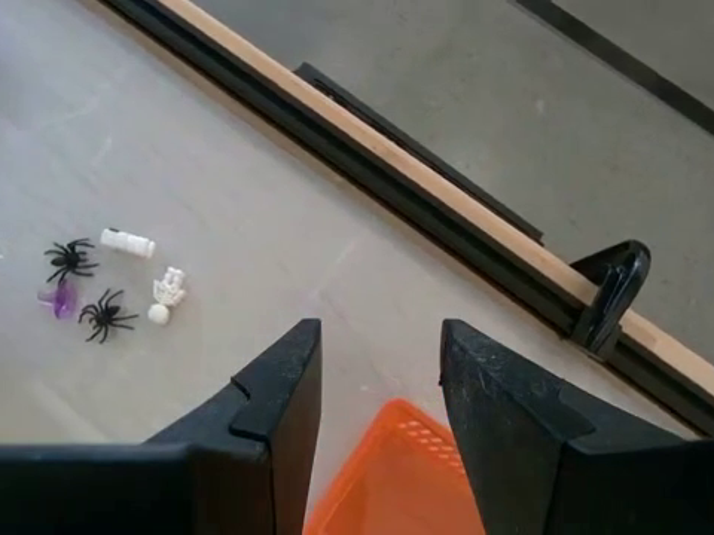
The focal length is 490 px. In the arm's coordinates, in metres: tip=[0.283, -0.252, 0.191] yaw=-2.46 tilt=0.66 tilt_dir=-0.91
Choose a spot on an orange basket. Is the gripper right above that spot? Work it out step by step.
Orange basket: pixel (386, 476)
Spot straight below the gripper: (359, 388)
Gap right in the image ≈ 0.015 m
Gap up in the image ≈ -0.050 m
Image right, in the arm's axes = (cos(yaw), sin(yaw)) = (cos(-2.46), sin(-2.46)) = (-0.777, -0.630)
Image up, in the arm's axes = (-sin(yaw), cos(yaw)) = (0.630, -0.777)
Move = gap right × image right + gap up × image up = 0.015 × (-0.777, -0.630) + (-0.050) × (0.630, -0.777) = (-0.043, 0.029) m
New position = tip + move = (0.283, -0.252) + (-0.043, 0.029) = (0.240, -0.223) m
Distance to move = √((-0.043)² + 0.029²) = 0.052 m
Lined up (within 0.02 m)? 0.052 ≥ 0.02, so no
